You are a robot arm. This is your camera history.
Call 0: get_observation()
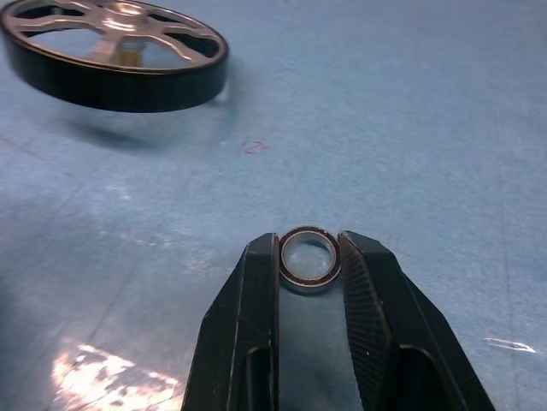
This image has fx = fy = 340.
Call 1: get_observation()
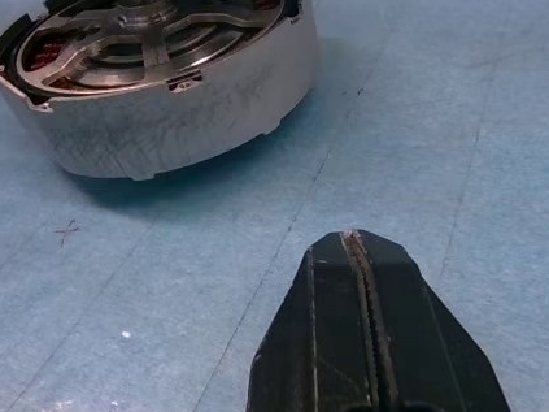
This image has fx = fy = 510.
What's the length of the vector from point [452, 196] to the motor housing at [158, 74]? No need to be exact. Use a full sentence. Between point [452, 196] and the motor housing at [158, 74], the distance is 8 cm.
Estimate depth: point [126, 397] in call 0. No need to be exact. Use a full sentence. Point [126, 397] in call 0 appears at a camera distance of 9 cm.
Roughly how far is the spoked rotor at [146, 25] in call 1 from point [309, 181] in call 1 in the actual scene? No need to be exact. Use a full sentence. The 3D distance between the spoked rotor at [146, 25] in call 1 and point [309, 181] in call 1 comes to 7 cm.
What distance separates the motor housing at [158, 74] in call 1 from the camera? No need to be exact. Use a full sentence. From where the picture was taken, the motor housing at [158, 74] in call 1 is about 13 cm away.
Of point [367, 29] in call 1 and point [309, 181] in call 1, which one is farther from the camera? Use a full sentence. Between point [367, 29] in call 1 and point [309, 181] in call 1, the one that lies farther from the camera is point [367, 29] in call 1.
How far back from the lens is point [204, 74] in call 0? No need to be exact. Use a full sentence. The z-distance from the camera to point [204, 74] in call 0 is 13 cm.
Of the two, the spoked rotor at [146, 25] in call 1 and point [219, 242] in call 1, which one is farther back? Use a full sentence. In terms of distance to the camera, between the spoked rotor at [146, 25] in call 1 and point [219, 242] in call 1 the larger belongs to the spoked rotor at [146, 25] in call 1.
